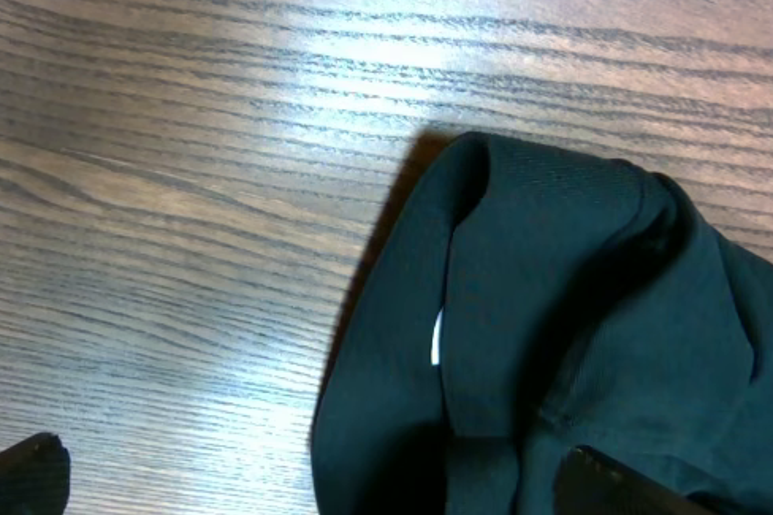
The remaining forward travel before the fingers are even with the black garment at column 632, row 335 is 0.087 meters.
To be in line with the black garment at column 632, row 335, the fingertips should slide 0.115 meters right.
